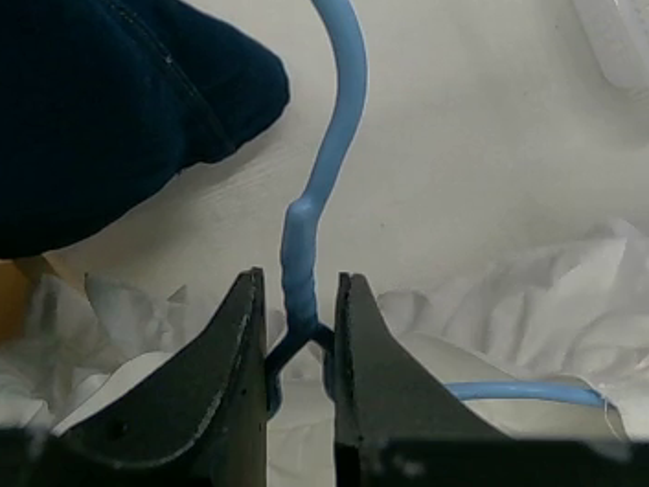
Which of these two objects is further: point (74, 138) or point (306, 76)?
point (306, 76)

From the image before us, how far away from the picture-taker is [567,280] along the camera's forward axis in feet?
0.761

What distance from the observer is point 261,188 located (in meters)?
0.529

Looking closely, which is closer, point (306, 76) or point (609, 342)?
point (609, 342)

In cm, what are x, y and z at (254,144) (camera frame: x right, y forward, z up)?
(-5.1, 52.8, 7.3)

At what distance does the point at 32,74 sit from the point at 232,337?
10.9 cm

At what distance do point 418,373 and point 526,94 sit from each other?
51.2 centimetres

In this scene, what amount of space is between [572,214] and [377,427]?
530 millimetres

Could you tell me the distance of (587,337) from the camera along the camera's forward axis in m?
0.216

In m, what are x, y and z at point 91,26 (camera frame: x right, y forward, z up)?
(-0.057, 0.176, 0.054)

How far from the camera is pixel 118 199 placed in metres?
0.377

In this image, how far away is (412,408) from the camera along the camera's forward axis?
0.081 m

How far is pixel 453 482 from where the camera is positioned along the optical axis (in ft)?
0.108

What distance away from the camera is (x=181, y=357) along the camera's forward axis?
0.328 ft

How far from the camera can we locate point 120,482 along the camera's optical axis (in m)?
0.044

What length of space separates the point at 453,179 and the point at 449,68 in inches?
3.39

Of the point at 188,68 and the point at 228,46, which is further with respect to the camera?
the point at 228,46

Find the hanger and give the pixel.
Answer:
(339, 35)
